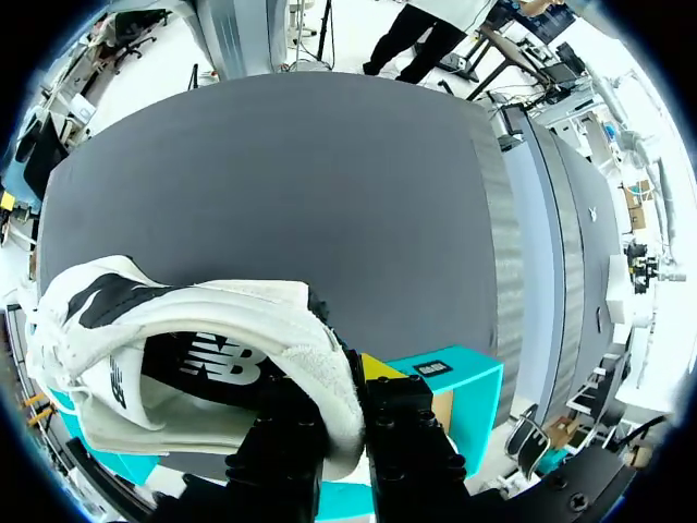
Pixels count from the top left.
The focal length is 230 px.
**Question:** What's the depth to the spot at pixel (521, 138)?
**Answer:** 0.97 m

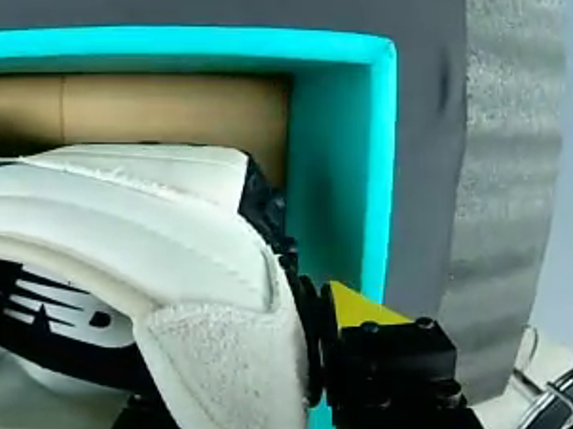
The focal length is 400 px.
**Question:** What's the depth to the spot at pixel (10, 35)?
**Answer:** 0.09 m

